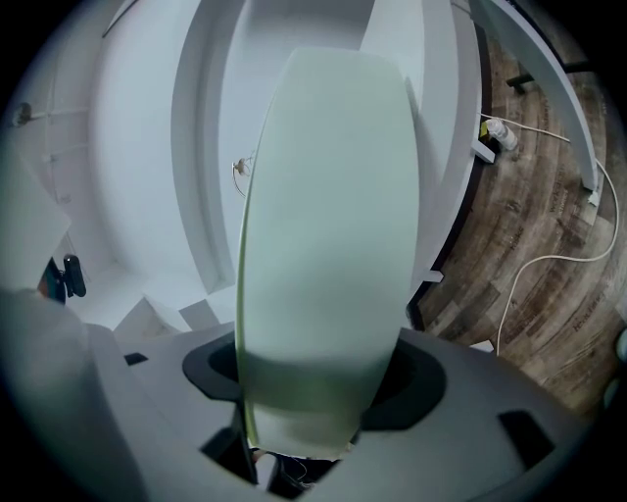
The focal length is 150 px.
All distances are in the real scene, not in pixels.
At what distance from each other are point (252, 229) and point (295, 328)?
52 mm

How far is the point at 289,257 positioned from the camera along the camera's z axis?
6.8 centimetres

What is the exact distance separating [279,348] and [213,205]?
0.923 m

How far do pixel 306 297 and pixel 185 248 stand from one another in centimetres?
96.1

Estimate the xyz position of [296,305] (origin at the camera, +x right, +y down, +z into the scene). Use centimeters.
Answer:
(-0.8, 2.7, 6.7)

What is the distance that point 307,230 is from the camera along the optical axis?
6.8cm

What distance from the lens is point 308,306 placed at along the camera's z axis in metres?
0.067

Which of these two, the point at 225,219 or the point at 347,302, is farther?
the point at 225,219

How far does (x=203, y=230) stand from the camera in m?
0.745

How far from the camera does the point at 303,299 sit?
0.220 ft

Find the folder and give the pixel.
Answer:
(322, 226)

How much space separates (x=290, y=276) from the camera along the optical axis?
2.65 inches

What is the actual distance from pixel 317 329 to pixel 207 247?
3.276 ft

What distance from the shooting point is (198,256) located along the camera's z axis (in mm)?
745

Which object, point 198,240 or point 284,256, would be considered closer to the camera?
point 284,256

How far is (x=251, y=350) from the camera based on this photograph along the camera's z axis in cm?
6.6

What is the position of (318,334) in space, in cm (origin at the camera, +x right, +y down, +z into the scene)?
(0.3, 4.2, 6.6)

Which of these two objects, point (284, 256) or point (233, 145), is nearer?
point (284, 256)
